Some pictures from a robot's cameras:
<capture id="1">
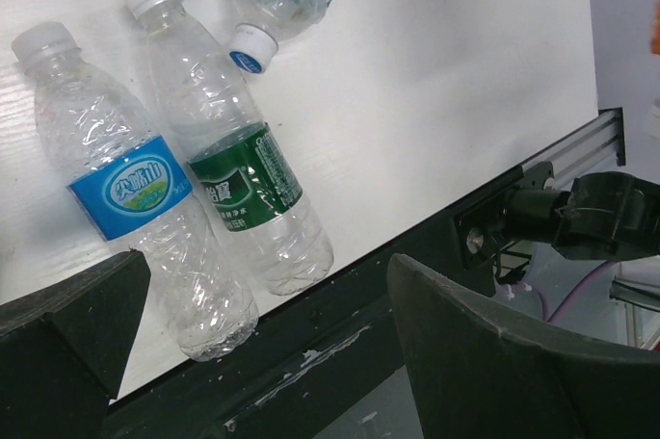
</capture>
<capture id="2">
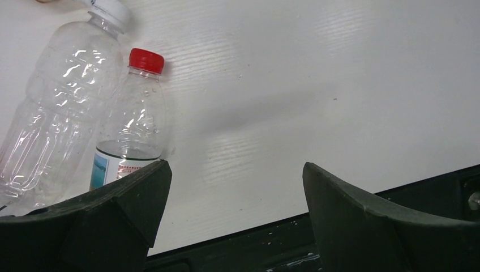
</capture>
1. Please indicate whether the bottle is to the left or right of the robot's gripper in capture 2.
left
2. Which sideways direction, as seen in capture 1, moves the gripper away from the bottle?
right
